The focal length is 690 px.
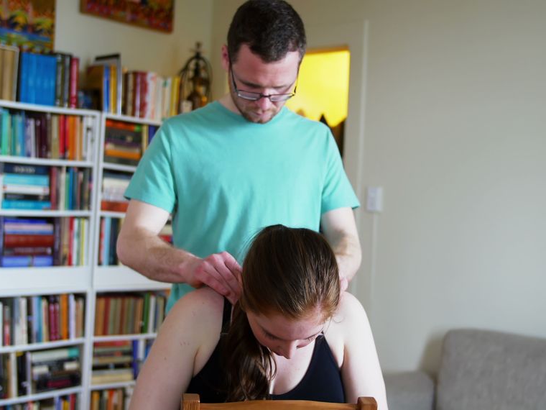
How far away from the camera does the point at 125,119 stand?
12.7 ft

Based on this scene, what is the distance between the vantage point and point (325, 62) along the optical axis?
15.8ft

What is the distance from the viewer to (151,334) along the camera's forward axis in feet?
13.2

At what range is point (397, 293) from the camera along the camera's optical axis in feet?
11.6

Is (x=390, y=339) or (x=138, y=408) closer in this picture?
(x=138, y=408)

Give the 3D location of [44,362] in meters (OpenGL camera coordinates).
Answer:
(-1.22, -0.84, -3.70)

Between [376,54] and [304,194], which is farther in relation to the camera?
[376,54]

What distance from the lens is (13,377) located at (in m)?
3.56

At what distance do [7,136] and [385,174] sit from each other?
194 centimetres

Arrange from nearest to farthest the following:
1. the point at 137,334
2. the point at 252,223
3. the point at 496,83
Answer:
the point at 252,223 → the point at 496,83 → the point at 137,334

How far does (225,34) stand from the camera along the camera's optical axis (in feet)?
15.0

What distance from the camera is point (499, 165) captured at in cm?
319

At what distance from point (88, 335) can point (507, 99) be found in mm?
2479

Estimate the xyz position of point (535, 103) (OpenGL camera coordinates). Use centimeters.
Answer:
(118, 45, -310)

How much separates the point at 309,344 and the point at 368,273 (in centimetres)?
218

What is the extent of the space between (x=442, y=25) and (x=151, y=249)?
2.36 m

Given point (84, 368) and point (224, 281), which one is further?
point (84, 368)

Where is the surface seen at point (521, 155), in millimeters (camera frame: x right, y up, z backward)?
(1128, 223, -3127)

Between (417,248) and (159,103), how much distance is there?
1704 millimetres

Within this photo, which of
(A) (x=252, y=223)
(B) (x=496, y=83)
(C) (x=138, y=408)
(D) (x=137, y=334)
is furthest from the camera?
(D) (x=137, y=334)

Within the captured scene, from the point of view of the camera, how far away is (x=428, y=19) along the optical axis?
3.46m

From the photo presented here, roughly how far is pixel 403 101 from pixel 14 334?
7.62 ft

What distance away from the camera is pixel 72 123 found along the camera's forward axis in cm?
372
